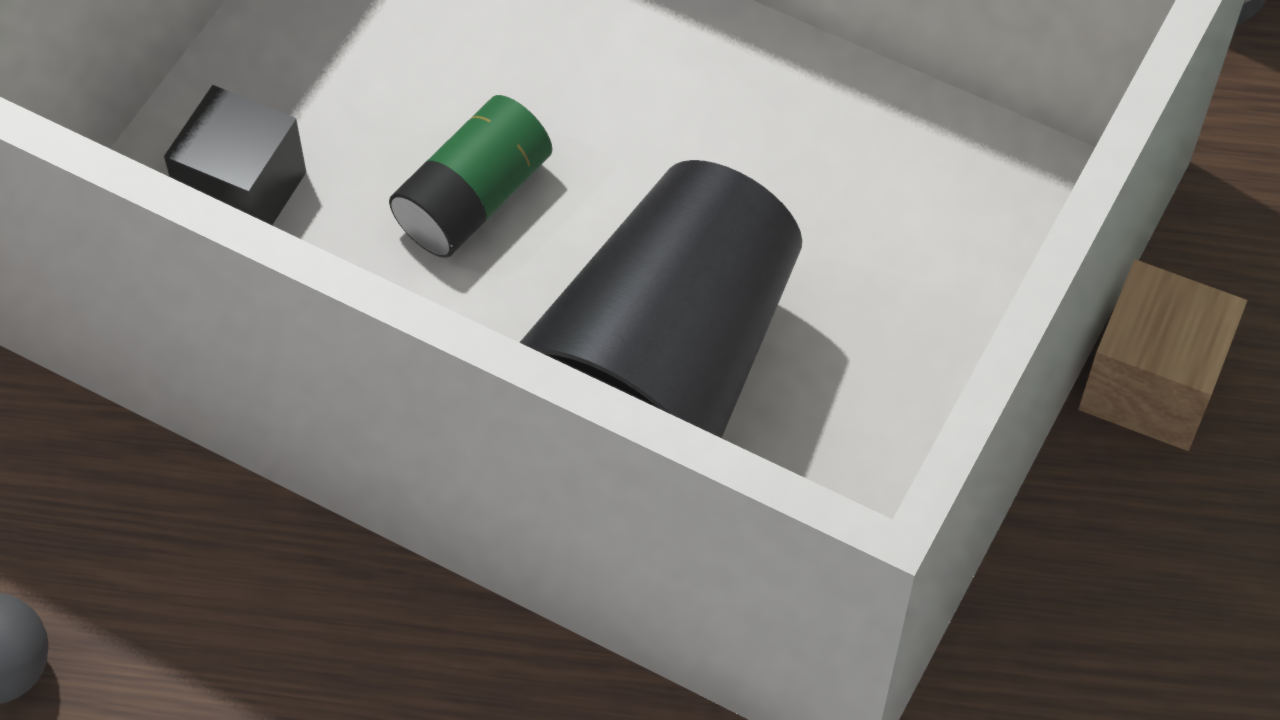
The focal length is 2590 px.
the battery at pixel (471, 176) z-depth: 100.5 centimeters
measured depth of the cube at pixel (1161, 354): 95.5 centimeters
viewer distance to the cup at pixel (679, 294): 92.4 centimeters
the block at pixel (239, 154) depth: 100.2 centimeters
